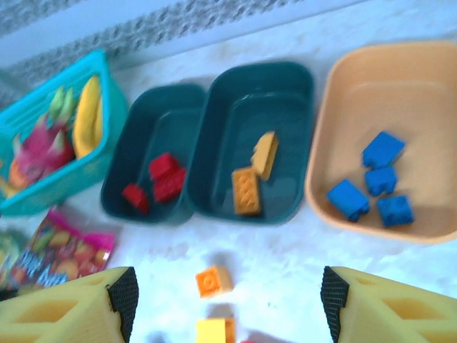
**Before approaching the orange container near (397, 88), how far must I move horizontally and vertically to be lined up in meters?**
right 0.236 metres, up 0.011 metres

**For the TCP to reach the small orange plastic block near (213, 281), what translation is needed in the TCP frame in meters?**
left 0.019 metres, down 0.205 metres, forward 0.192 metres

**How far is the blue lego near (345, 196) beyond where the jaws currently end, along the gripper axis in meters?**
0.221 metres

**Is the target, the blue brick near (394, 209), left or right of where the fingers are?**
right

**In which lateral direction, left or right, does the blue lego near (345, 196) sit relative to the gripper?**
right

